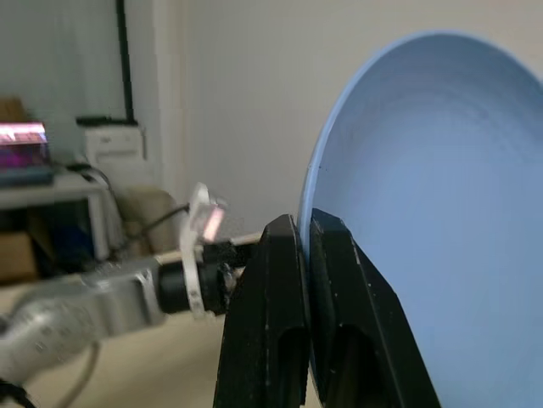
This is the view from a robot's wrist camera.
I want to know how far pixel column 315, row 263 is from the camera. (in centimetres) 7.6 cm from the camera.
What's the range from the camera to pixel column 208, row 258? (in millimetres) Roughly 315 mm.
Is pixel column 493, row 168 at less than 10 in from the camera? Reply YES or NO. YES
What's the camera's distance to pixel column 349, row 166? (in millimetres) Roughly 120 mm.
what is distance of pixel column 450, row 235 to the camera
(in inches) Somewhere near 5.6 in.
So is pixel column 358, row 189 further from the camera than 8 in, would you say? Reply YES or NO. NO
